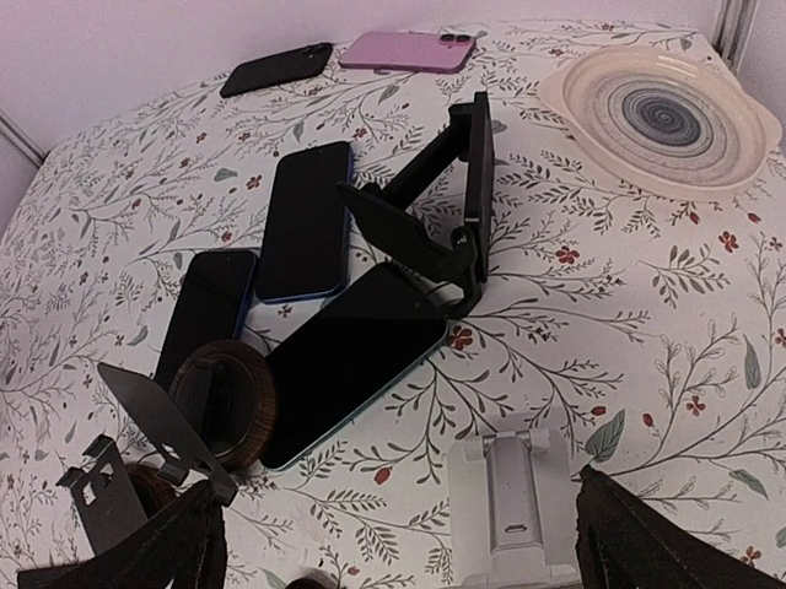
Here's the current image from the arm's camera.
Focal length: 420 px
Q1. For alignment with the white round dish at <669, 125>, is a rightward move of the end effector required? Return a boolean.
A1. true

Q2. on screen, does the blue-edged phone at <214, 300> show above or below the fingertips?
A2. above

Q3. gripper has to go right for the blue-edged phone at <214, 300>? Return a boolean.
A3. false

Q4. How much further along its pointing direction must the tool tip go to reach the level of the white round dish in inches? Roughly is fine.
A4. 10 inches

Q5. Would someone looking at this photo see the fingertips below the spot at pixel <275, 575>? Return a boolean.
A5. false

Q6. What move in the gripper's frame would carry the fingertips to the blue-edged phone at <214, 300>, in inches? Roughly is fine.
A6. left 5 inches / down 2 inches / forward 8 inches

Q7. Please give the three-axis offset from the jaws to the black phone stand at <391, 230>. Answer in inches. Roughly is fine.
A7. left 0 inches / up 1 inch / forward 7 inches

